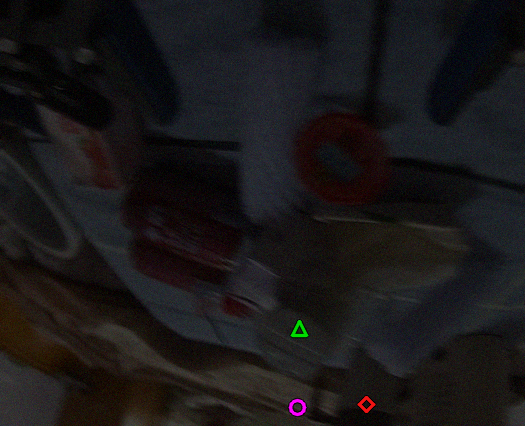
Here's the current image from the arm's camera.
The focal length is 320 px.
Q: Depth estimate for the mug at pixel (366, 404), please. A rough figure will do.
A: Roughly 333 mm from the viewpoint.
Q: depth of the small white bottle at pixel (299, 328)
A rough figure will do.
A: It's roughly 171 mm from the lens.
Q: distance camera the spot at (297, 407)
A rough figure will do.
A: Depth: 1357 mm.
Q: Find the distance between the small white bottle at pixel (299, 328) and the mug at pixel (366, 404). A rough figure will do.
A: They're about 265 mm apart.
